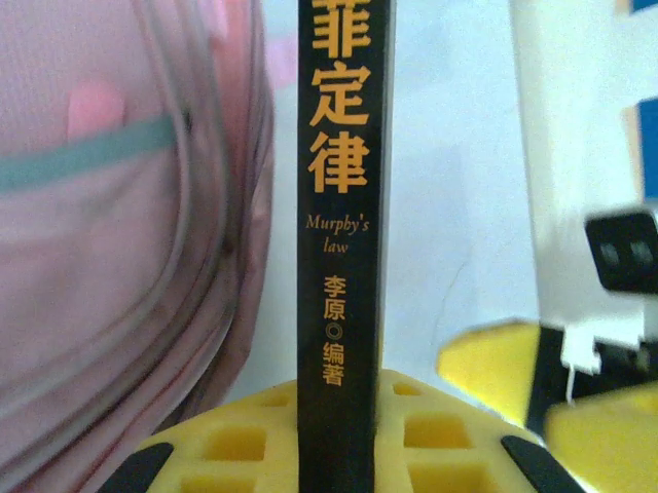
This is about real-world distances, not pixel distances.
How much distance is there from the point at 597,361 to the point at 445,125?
26.1cm

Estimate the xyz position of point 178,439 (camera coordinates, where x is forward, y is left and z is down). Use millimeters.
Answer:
(64, 24, 31)

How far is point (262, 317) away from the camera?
0.23 metres

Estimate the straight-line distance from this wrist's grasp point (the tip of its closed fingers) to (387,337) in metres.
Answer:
0.23

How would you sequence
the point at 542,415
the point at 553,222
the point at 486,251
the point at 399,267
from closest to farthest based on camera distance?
1. the point at 542,415
2. the point at 399,267
3. the point at 486,251
4. the point at 553,222

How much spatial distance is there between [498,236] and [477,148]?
0.11 meters

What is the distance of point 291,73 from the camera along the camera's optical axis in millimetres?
252

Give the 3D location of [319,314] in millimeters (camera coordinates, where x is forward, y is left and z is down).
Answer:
(64, 2, 11)

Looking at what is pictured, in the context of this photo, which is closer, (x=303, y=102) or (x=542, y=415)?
(x=303, y=102)

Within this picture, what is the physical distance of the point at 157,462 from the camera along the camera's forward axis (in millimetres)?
58

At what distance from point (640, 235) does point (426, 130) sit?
0.22 m

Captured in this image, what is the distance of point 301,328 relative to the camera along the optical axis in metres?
0.07

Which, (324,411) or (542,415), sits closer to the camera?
(324,411)

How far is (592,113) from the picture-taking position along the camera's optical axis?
1.833 ft

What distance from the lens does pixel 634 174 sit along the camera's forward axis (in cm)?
53.9

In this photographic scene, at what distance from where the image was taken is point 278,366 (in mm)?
235

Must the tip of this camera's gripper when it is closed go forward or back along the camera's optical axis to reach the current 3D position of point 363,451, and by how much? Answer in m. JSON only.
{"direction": "back", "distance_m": 0.030}

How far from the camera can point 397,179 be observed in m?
0.33

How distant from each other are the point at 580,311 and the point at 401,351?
0.43 metres

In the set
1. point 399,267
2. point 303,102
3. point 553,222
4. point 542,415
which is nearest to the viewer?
point 303,102

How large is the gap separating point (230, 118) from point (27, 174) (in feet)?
0.27

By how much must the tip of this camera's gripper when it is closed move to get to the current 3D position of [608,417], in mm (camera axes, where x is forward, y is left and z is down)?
(25, -81, 16)

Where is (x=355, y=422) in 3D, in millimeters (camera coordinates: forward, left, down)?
(63, -4, 28)

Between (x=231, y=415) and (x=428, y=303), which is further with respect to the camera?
(x=428, y=303)

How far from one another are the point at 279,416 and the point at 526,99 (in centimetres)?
64.5

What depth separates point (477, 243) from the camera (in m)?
0.44

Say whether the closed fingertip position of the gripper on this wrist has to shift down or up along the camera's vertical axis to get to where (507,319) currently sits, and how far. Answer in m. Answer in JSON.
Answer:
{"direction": "down", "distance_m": 0.056}
